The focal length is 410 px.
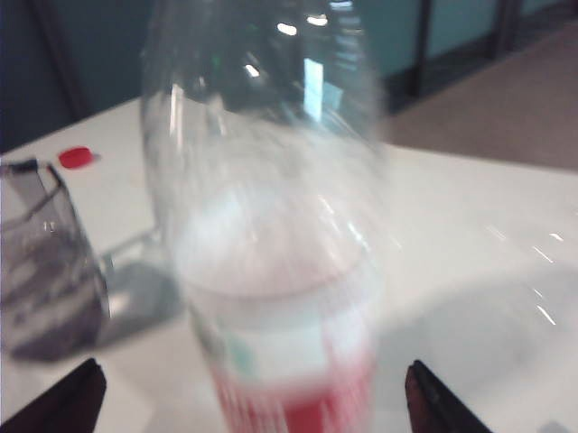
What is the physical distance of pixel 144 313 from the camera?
282 millimetres

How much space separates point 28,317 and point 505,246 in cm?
31.5

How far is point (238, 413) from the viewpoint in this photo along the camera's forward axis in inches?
5.56

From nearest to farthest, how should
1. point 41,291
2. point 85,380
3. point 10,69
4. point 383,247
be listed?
point 85,380
point 41,291
point 383,247
point 10,69

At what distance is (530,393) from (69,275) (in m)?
0.258

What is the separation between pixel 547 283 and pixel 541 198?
0.105 meters

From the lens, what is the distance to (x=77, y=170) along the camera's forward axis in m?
0.468

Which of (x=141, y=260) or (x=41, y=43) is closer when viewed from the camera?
(x=141, y=260)

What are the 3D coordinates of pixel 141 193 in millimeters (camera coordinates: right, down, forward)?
(-153, -22, 412)

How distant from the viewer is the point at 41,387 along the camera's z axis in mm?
242

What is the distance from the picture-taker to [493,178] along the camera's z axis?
15.02 inches

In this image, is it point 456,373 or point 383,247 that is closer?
point 456,373

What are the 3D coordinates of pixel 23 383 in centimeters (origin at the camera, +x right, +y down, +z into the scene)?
(-16.1, 10.0, 24.4)

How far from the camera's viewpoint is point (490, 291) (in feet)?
0.893

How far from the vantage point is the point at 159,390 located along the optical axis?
9.21 inches

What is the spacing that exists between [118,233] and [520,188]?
1.165 ft

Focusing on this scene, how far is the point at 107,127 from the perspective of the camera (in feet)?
1.859

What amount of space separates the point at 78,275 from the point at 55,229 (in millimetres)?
35

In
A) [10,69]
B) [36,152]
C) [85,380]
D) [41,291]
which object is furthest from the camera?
[10,69]

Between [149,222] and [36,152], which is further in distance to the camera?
[36,152]

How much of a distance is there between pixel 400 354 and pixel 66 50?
1403mm

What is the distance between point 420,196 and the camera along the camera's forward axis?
368 mm

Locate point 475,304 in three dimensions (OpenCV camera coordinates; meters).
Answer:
(0.116, 0.057, 0.264)
